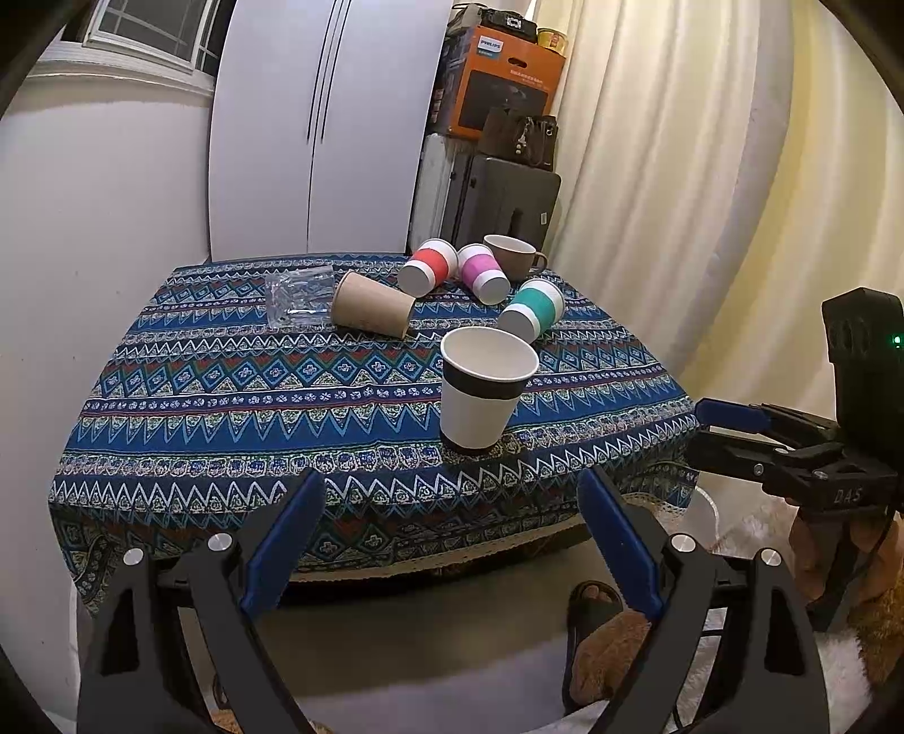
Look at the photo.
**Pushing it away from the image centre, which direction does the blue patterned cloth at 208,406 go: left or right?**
left

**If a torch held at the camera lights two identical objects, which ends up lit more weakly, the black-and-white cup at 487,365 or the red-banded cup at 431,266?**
the red-banded cup

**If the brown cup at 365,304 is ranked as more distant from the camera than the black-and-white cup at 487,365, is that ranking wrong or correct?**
correct

